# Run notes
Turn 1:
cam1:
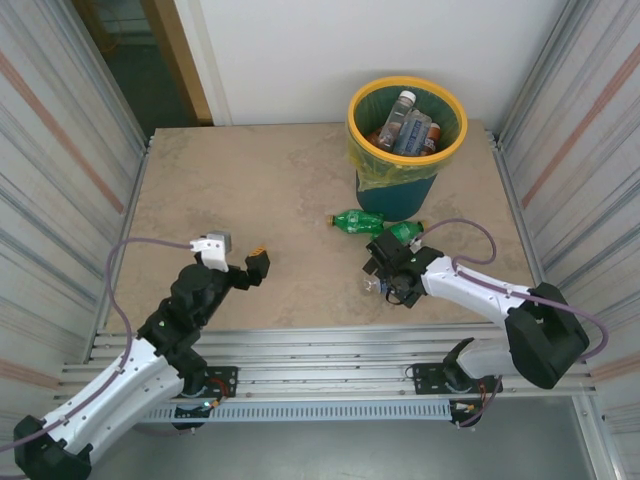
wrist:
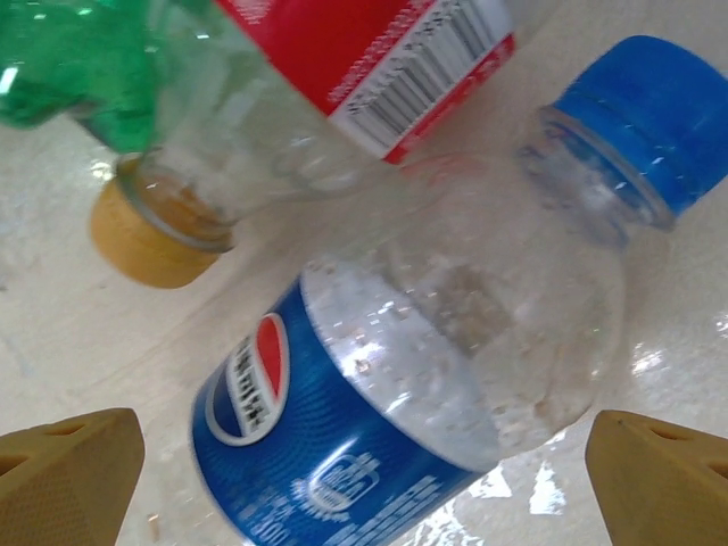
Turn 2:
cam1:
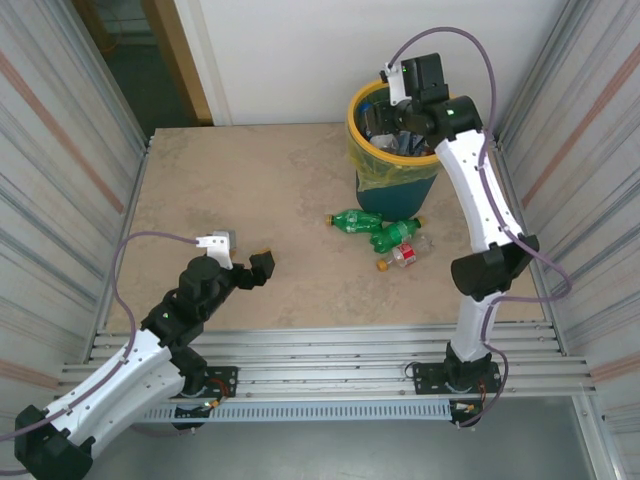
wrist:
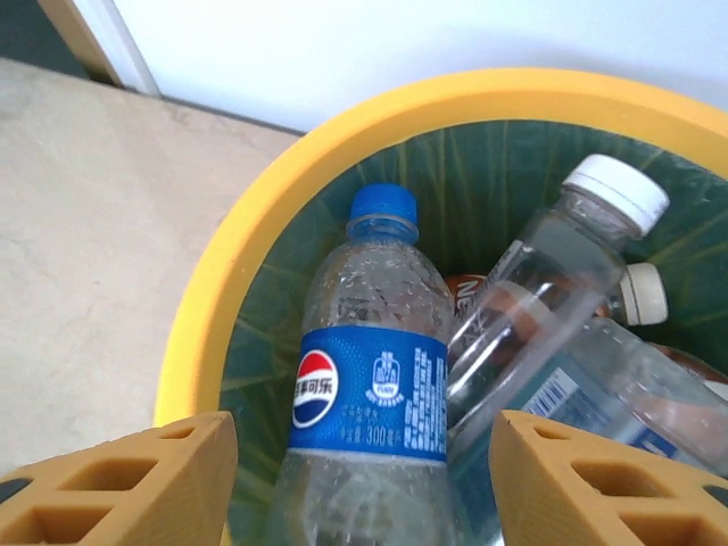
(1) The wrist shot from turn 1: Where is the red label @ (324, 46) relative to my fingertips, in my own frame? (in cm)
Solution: 0.6 cm left, 7.2 cm up, 0.2 cm back
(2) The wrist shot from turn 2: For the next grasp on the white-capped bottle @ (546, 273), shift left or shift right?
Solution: right
